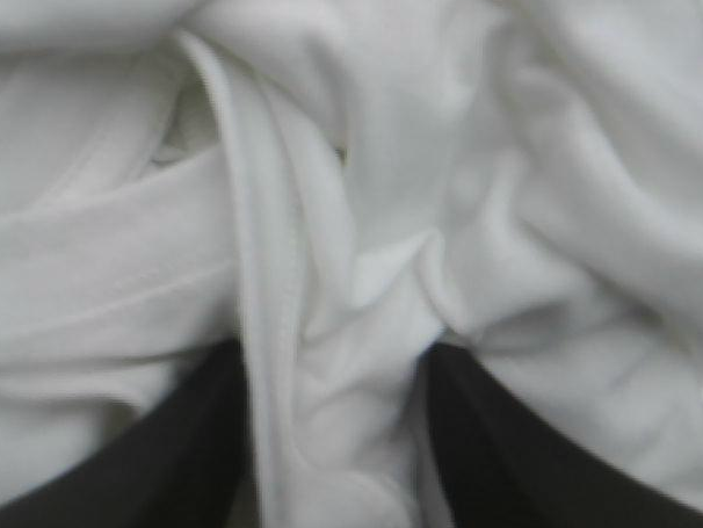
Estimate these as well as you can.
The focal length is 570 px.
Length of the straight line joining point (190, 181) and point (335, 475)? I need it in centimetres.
Approximately 6.1 cm.
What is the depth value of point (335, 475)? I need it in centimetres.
I'd say 10.9 cm.
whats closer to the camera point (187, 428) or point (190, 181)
Looks like point (187, 428).
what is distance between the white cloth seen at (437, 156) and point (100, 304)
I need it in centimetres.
My estimate is 6.8 cm.
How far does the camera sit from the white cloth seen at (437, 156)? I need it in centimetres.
Roughly 11.2 cm from the viewpoint.
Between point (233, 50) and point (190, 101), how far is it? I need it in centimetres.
Estimated: 1.8 cm.
